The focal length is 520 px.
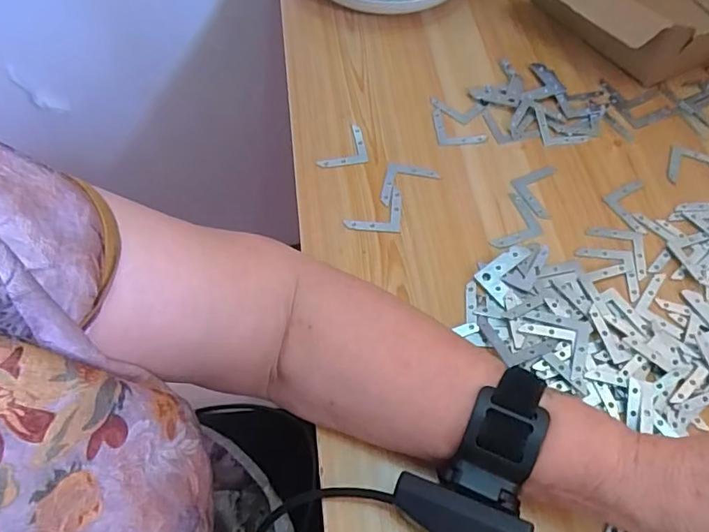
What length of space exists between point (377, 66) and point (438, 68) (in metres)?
0.06

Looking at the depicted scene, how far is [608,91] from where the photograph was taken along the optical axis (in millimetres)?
478

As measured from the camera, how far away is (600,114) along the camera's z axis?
1.504 ft

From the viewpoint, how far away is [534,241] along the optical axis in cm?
38.2

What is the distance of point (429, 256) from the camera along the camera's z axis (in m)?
0.38

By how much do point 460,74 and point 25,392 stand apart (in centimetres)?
42.8

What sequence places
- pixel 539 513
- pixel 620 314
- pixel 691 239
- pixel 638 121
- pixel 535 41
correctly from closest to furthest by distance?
pixel 539 513 < pixel 620 314 < pixel 691 239 < pixel 638 121 < pixel 535 41

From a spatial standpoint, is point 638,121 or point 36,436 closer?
point 36,436

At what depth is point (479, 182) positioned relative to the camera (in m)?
0.42

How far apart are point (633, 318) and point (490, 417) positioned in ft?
0.54

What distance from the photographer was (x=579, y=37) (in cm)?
51.4

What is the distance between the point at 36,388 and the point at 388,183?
0.961ft

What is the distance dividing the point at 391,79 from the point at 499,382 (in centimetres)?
32.9

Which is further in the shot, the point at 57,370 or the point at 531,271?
the point at 531,271

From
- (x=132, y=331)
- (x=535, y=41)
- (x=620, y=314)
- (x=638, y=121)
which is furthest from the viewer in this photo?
(x=535, y=41)

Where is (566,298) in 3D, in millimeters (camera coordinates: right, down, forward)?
(149, 23, 354)

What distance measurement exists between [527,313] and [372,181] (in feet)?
0.53

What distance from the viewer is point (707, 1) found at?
0.58m

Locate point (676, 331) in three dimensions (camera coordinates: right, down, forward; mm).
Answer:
(221, 45, 339)

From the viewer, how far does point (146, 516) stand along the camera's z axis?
198mm

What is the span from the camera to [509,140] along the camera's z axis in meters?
0.45

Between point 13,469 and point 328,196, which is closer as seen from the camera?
point 13,469

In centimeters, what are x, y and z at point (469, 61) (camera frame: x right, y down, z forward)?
(10.9, -19.2, 48.0)
